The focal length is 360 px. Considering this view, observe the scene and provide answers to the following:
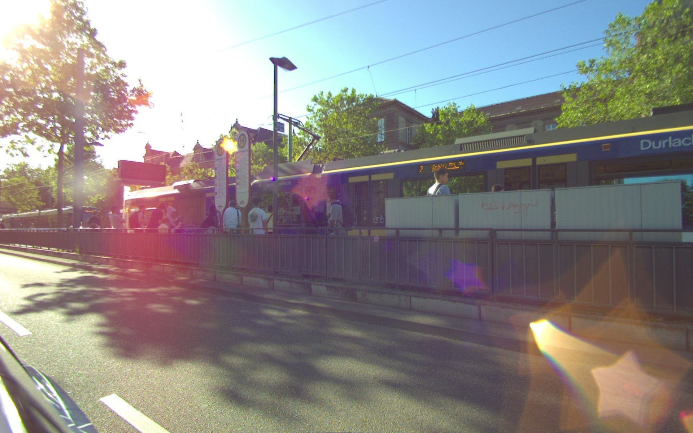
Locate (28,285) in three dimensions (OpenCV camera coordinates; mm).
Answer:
(-7986, 1752, 9205)

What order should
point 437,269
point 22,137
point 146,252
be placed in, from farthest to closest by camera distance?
1. point 22,137
2. point 146,252
3. point 437,269

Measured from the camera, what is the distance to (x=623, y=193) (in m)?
3.97

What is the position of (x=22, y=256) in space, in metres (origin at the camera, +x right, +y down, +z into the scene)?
(-15.58, 1.97, 17.62)

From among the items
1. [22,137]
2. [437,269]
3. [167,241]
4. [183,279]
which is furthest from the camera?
[22,137]

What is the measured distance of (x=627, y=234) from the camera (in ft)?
12.9

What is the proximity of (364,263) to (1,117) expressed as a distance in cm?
2043

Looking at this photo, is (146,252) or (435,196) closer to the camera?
(435,196)

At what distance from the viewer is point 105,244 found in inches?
492

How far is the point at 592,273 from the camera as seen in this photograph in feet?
13.3

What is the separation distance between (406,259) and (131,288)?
22.4ft

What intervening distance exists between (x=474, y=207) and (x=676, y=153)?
173 inches

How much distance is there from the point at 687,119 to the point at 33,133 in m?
23.4

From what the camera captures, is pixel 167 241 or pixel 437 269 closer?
pixel 437 269

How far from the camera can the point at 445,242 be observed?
16.7 ft

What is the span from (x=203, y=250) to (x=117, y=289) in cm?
209

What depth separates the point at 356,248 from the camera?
5.97 m

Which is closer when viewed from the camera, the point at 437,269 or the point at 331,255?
the point at 437,269

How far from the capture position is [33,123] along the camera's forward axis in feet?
62.7

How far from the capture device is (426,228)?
17.3 feet

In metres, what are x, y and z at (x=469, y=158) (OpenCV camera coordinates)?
(3.06, -1.33, 8.60)

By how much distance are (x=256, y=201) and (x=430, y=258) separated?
16.2ft

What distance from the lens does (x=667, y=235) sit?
3.73 m
